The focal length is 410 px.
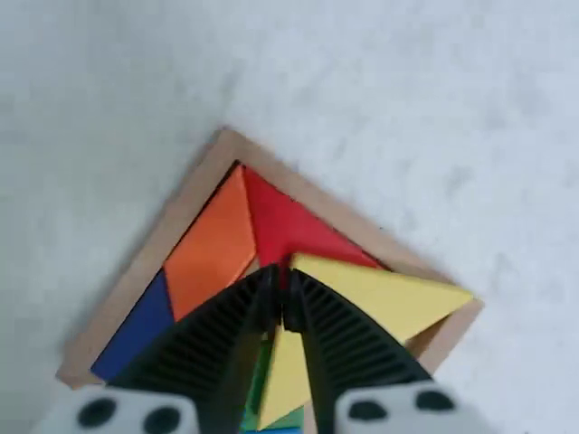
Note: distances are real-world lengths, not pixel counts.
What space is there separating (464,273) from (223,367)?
0.121m

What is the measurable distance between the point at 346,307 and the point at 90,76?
0.391 feet

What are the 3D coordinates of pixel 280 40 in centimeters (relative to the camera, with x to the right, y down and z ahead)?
(-0.7, -6.6, 15.2)

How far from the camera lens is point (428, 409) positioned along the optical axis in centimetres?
7.2

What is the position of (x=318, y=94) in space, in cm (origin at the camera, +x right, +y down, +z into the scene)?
(0.8, -4.7, 15.7)

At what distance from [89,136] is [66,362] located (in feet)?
0.280

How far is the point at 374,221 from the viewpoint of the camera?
16.2 centimetres

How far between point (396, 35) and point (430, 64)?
17mm

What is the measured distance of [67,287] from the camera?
16.0 cm

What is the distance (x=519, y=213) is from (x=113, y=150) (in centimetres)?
16.3

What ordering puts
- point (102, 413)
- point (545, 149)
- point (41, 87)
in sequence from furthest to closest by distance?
point (545, 149) > point (41, 87) > point (102, 413)

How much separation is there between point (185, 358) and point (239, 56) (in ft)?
0.360

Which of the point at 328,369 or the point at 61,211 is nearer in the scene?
the point at 328,369

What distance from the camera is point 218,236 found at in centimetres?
15.2

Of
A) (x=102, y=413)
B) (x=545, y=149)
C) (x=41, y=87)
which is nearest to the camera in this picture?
(x=102, y=413)

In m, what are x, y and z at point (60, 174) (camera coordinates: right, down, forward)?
(-0.087, -0.016, 0.150)

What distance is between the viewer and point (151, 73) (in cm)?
14.8

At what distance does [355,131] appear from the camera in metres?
0.161

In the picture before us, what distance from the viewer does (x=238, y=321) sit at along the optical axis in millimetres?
102

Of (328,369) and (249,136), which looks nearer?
(328,369)

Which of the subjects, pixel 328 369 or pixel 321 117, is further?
pixel 321 117

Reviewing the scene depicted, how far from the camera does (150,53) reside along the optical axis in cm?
14.7

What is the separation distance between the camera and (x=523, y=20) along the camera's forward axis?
0.160 m
